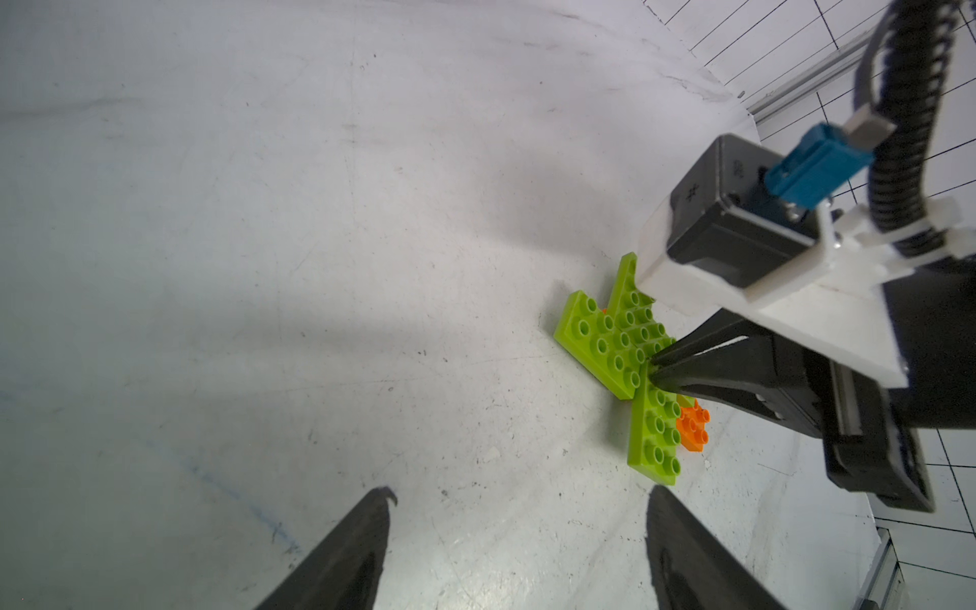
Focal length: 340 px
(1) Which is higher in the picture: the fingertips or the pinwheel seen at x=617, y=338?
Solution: the pinwheel seen at x=617, y=338
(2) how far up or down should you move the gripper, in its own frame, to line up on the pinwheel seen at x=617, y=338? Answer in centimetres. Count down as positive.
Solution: 2.1
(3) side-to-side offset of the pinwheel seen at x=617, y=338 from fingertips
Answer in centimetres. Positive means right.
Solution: 7.0
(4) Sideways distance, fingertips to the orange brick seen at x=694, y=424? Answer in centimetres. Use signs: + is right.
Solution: 13.8
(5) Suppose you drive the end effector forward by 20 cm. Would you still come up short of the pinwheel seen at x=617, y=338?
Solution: no
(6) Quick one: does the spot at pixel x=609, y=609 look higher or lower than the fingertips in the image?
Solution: lower
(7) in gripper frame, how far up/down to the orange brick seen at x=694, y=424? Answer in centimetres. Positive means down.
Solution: 9.4
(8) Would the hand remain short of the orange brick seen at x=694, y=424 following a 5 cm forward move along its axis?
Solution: yes
